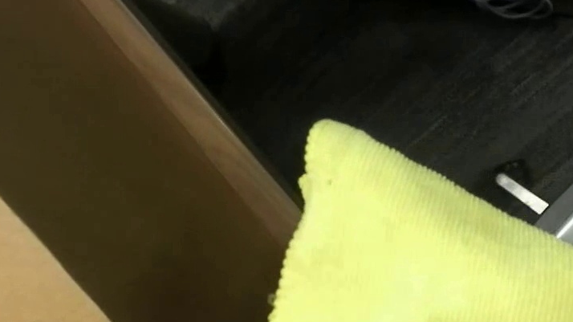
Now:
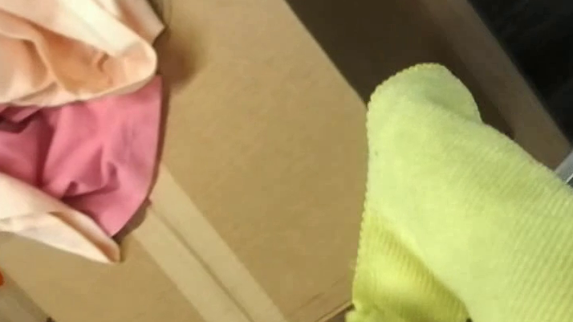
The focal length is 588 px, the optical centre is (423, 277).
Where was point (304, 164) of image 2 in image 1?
out of view
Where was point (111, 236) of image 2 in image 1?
out of view
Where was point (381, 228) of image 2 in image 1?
moved
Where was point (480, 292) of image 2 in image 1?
moved
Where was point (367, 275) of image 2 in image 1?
moved
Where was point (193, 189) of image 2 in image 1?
out of view
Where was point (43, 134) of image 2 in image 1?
out of view
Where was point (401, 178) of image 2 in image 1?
moved
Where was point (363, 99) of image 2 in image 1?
out of view
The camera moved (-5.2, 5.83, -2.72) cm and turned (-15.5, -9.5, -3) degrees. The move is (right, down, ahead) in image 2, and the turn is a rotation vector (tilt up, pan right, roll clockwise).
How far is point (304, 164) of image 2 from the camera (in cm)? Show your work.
Same point in image 1: out of view, so can't triangulate
Estimated depth ~ 37.6 cm
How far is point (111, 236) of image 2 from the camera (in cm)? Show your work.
Same point in image 1: out of view, so can't triangulate
Estimated depth ~ 43.6 cm
